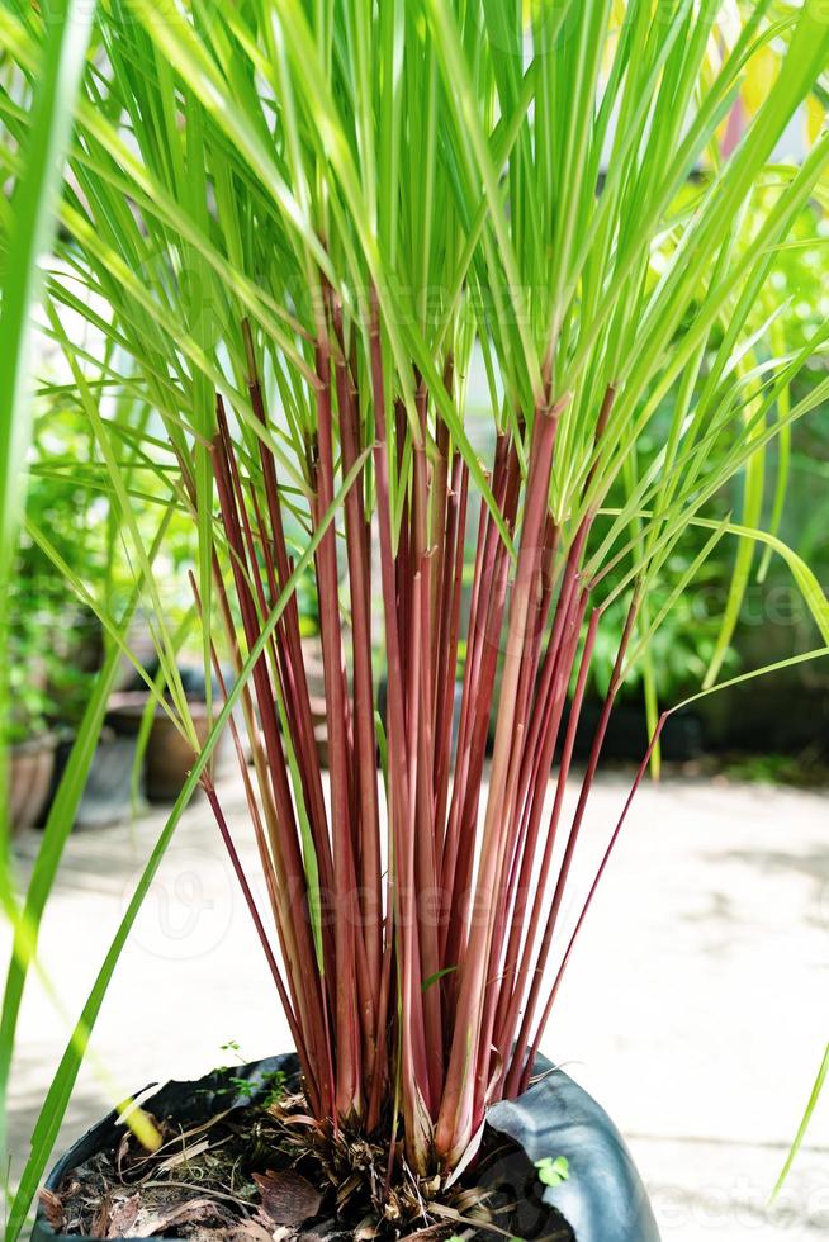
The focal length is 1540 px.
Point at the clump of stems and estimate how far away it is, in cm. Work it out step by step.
Location: (425, 816)
Endpoints: (374, 303), (425, 1171)
Span in the image = sqrt((425 - 374)**2 + (1171 - 303)**2) = 869 px
Real span ~ 52.0 cm
Depth = focal length * real span / span in the image = 1540 * 52.0 / 869 = 92.2 cm
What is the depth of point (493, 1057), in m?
0.944
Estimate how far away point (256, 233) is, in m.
0.912
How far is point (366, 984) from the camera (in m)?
0.922
